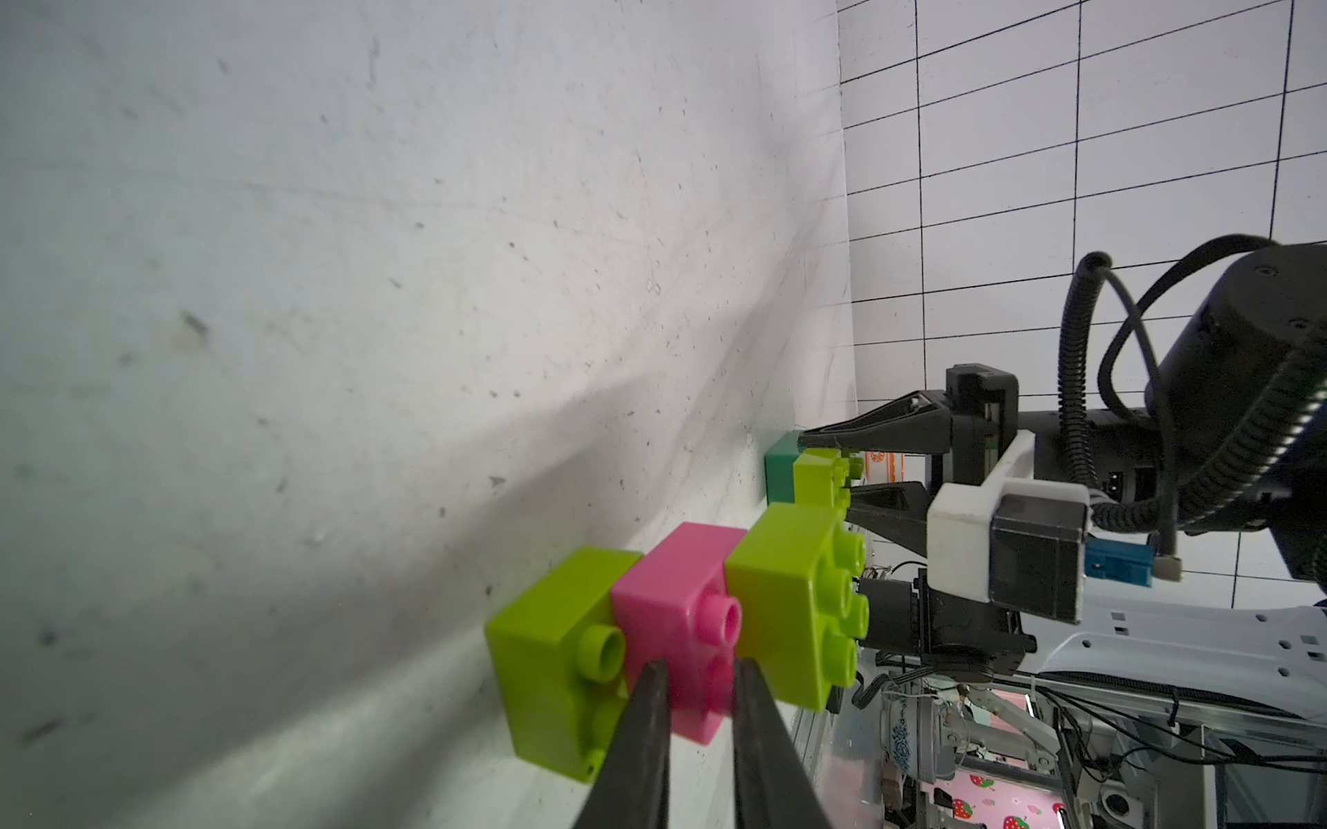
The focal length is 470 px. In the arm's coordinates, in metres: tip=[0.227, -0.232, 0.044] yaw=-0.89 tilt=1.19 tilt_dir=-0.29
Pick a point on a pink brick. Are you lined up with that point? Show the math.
Pink brick: at (674, 610)
Going straight down, the gripper lands at: (678, 678)
Gap right in the picture ~ -0.007 m
Gap up in the picture ~ 0.015 m
Picture right, in the arm's axes = (cos(yaw), sin(yaw)) = (cos(-0.89), sin(-0.89)) = (0.629, -0.777)
Picture up, in the arm's axes = (-sin(yaw), cos(yaw)) = (0.777, 0.629)
Move = gap right * picture right + gap up * picture up = -0.007 * (0.629, -0.777) + 0.015 * (0.777, 0.629) = (0.007, 0.015) m
Target = tip + move = (0.227, -0.232) + (0.007, 0.015) = (0.234, -0.217) m
Length of the move = sqrt(0.007**2 + 0.015**2) = 0.017 m
Lined up (within 0.02 m)? 0.017 < 0.02, so yes
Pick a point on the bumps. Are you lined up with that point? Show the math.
Bumps: at (846, 596)
Going straight down, the gripper lands at: (678, 678)
Gap right in the picture ~ 0.021 m
Gap up in the picture ~ 0.014 m
Picture right, in the arm's axes = (cos(yaw), sin(yaw)) = (cos(-0.89), sin(-0.89)) = (0.629, -0.777)
Picture up, in the arm's axes = (-sin(yaw), cos(yaw)) = (0.777, 0.629)
Move = gap right * picture right + gap up * picture up = 0.021 * (0.629, -0.777) + 0.014 * (0.777, 0.629) = (0.024, -0.008) m
Target = tip + move = (0.227, -0.232) + (0.024, -0.008) = (0.251, -0.240) m
Length of the move = sqrt(0.024**2 + (-0.008)**2) = 0.025 m
Lined up (within 0.02 m)? 0.025 >= 0.02, so no
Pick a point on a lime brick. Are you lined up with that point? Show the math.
Lime brick: at (790, 602)
Going straight down, the gripper lands at: (678, 678)
Gap right in the picture ~ 0.009 m
Gap up in the picture ~ 0.014 m
Picture right, in the arm's axes = (cos(yaw), sin(yaw)) = (cos(-0.89), sin(-0.89)) = (0.629, -0.777)
Picture up, in the arm's axes = (-sin(yaw), cos(yaw)) = (0.777, 0.629)
Move = gap right * picture right + gap up * picture up = 0.009 * (0.629, -0.777) + 0.014 * (0.777, 0.629) = (0.017, 0.002) m
Target = tip + move = (0.227, -0.232) + (0.017, 0.002) = (0.244, -0.230) m
Length of the move = sqrt(0.017**2 + 0.002**2) = 0.017 m
Lined up (within 0.02 m)? 0.017 < 0.02, so yes
